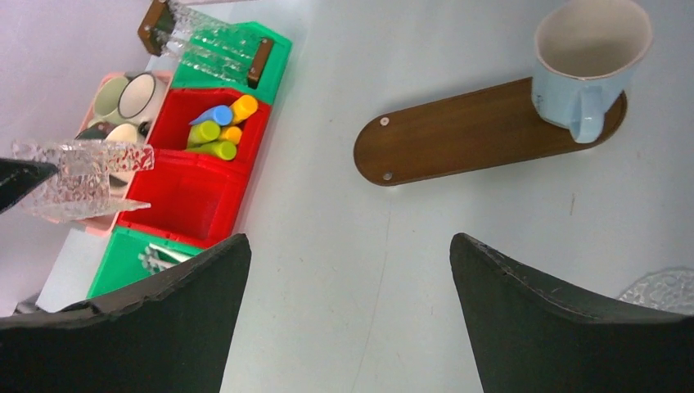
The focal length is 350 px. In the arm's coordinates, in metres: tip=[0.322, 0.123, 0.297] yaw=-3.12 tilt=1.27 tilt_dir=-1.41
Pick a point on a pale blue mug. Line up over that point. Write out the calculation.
Pale blue mug: pixel (593, 36)
Where the gripper would land: (457, 293)
Error right in the picture ≈ 0.160 m
Error up in the picture ≈ 0.211 m
Picture right, in the arm's axes = (cos(yaw), sin(yaw)) = (cos(-3.12), sin(-3.12)) = (-1.000, -0.022)
Picture up, in the arm's axes = (-sin(yaw), cos(yaw)) = (0.022, -1.000)
Move = error right × picture right + error up × picture up = 0.160 × (-1.000, -0.022) + 0.211 × (0.022, -1.000) = (-0.155, -0.215) m
Target = tip + move = (0.322, 0.123) + (-0.155, -0.215) = (0.167, -0.092) m
Length of the move = √((-0.155)² + (-0.215)²) = 0.265 m
Lined up to begin with (within 0.02 m)? 0.265 ≥ 0.02, so no
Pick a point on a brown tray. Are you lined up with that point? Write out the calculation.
Brown tray: pixel (473, 131)
Where the gripper would land: (457, 293)
Error right in the picture ≈ 0.042 m
Error up in the picture ≈ 0.182 m
Picture right, in the arm's axes = (cos(yaw), sin(yaw)) = (cos(-3.12), sin(-3.12)) = (-1.000, -0.022)
Picture up, in the arm's axes = (-sin(yaw), cos(yaw)) = (0.022, -1.000)
Move = error right × picture right + error up × picture up = 0.042 × (-1.000, -0.022) + 0.182 × (0.022, -1.000) = (-0.038, -0.183) m
Target = tip + move = (0.322, 0.123) + (-0.038, -0.183) = (0.284, -0.060) m
Length of the move = √((-0.038)² + (-0.183)²) = 0.187 m
Lined up (within 0.02 m)? 0.187 ≥ 0.02, so no
